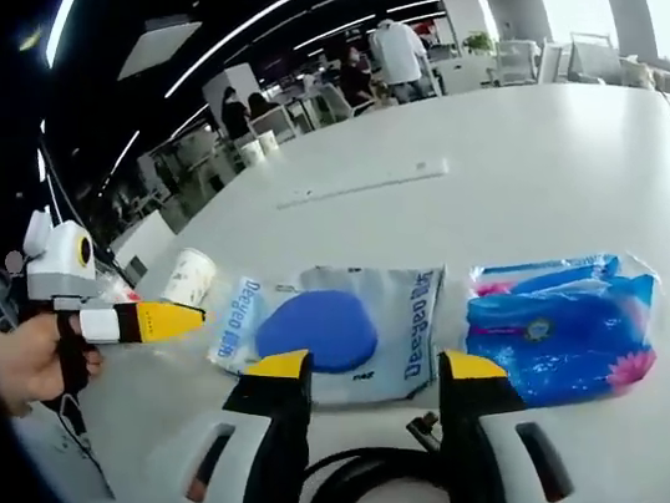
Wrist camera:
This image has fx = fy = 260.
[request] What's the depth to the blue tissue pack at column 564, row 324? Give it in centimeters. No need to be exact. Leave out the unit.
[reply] 10
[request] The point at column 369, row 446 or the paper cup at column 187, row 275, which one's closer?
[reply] point at column 369, row 446
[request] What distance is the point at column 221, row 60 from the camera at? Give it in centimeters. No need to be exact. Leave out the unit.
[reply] 393
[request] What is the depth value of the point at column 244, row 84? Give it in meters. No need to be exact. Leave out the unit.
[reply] 4.65
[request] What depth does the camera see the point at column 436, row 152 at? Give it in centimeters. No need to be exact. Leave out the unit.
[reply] 38
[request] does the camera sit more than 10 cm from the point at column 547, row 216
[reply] Yes
